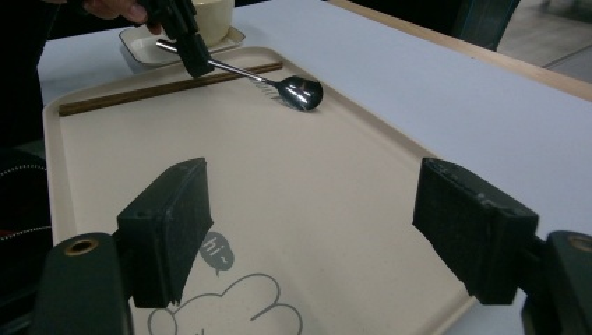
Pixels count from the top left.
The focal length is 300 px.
How far off is the spoon seen at (300, 91) from whoever took this picture? [cm]
31.5
Quick one: depth of the spot at (261, 59)? [cm]
40.4
What's the distance to the spot at (513, 42) from the camera position? [cm]
249.9
How far away from the viewer does the spot at (313, 85) sit? [cm]
31.9
the depth at the spot at (210, 25)? [cm]
40.2
The spoon seen at (300, 91) to the spot at (261, 59), how far? [cm]
12.1
What distance separates the spot at (517, 175) from the camera? [cm]
24.7
